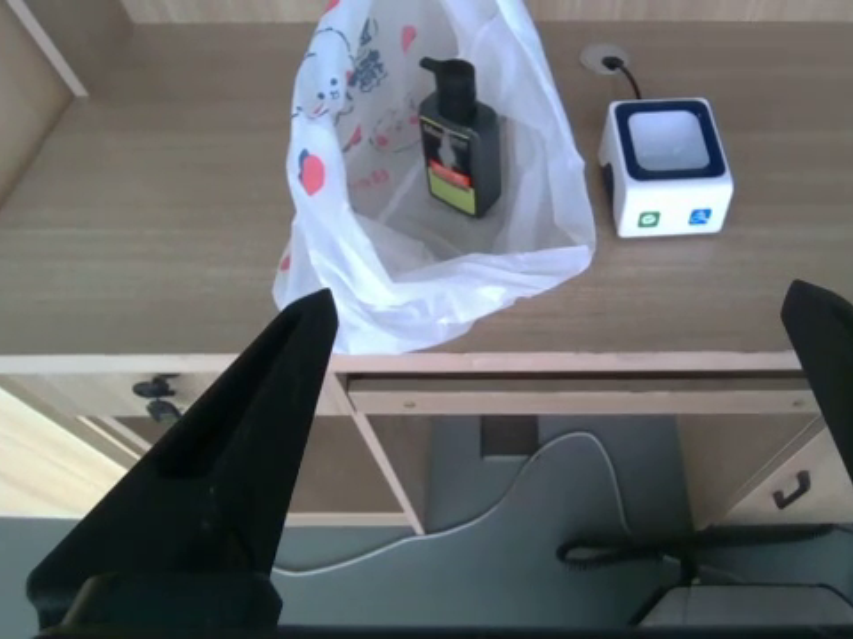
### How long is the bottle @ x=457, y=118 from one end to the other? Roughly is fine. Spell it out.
Thirteen centimetres

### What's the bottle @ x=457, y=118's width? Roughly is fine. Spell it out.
Six centimetres

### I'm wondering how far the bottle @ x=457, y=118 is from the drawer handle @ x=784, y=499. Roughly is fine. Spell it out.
Sixty-eight centimetres

